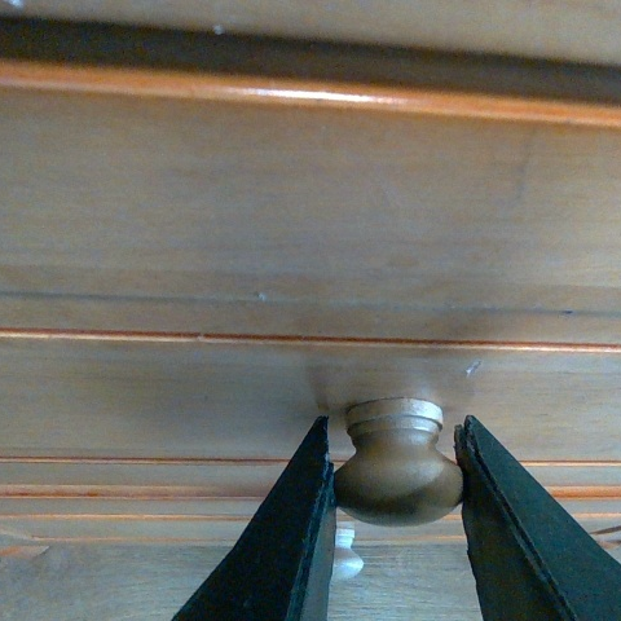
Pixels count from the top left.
(1) What gripper opening do I need for the drawer knob?
Solution: 1.9cm
